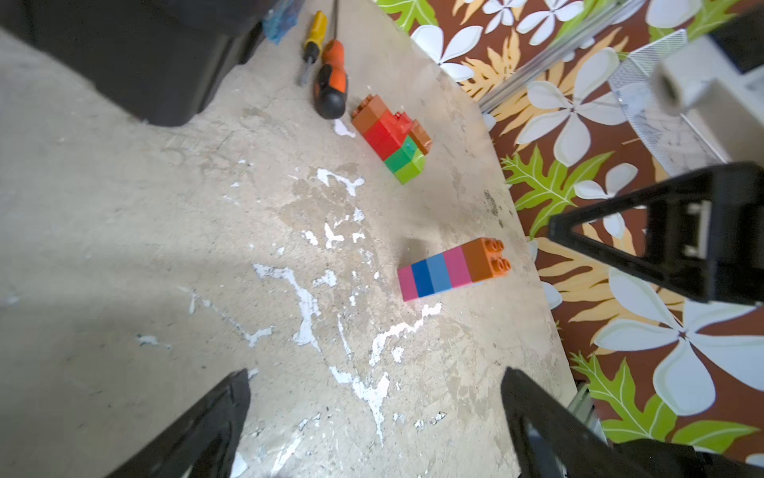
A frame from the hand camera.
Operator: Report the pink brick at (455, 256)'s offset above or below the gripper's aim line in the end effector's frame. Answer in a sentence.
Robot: The up/down offset of the pink brick at (455, 256) from the tool axis, in the gripper's frame, is 3.4 cm down.
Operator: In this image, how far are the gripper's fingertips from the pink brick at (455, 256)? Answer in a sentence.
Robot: The pink brick at (455, 256) is 15.8 cm away.
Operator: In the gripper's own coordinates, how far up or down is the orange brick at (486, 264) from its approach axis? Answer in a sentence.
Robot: The TCP, moving up or down in the gripper's own frame to center on the orange brick at (486, 264), needs to go 2.9 cm down.
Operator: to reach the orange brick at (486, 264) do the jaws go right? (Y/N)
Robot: Y
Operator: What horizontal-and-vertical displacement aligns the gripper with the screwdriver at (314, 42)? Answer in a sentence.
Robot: You'd go 6.9 cm to the left and 13.0 cm up.
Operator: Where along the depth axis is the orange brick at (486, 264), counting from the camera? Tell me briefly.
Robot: Approximately 21.4 cm.
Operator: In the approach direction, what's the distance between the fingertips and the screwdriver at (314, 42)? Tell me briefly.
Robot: Still 28.0 cm.
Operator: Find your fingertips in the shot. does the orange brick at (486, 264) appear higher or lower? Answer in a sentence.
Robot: In the shot, the orange brick at (486, 264) appears higher than the fingertips.
